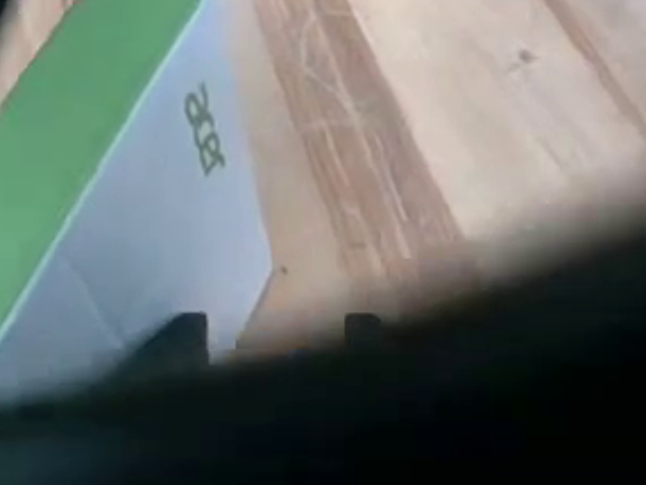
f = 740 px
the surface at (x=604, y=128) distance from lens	6.9 inches
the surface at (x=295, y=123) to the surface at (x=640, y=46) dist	3.3 inches
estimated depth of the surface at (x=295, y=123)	7.0 inches
